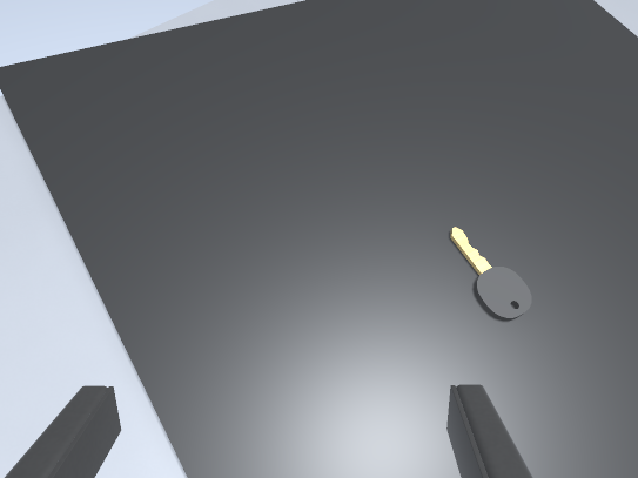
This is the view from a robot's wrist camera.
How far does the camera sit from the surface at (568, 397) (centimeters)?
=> It's roughly 20.9 centimeters from the lens.
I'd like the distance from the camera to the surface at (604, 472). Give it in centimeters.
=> 19.5 centimeters from the camera.
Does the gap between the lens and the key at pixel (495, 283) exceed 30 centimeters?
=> No.
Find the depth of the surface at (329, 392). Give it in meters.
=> Depth: 0.194 meters.
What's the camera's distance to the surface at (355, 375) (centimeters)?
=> Roughly 20.0 centimeters.
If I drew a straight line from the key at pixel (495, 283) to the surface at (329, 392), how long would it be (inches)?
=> About 3.6 inches apart.
